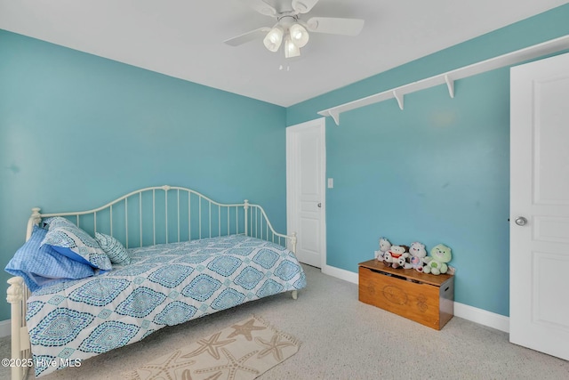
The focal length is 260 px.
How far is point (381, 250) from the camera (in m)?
2.717
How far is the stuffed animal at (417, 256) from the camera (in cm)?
242.6
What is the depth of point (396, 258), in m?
2.527
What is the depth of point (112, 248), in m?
2.008
